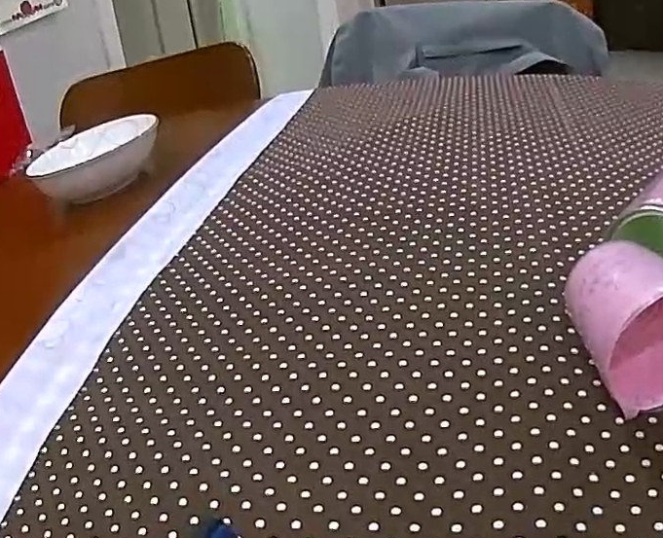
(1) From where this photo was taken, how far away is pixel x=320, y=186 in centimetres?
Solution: ~52.1 centimeters
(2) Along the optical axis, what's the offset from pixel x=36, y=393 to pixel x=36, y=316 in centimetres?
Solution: ~8.7 centimeters
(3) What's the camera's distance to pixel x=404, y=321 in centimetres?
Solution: ~33.0 centimeters
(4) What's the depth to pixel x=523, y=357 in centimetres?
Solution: ~28.4 centimeters
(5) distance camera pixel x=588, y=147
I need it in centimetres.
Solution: ~51.9 centimeters
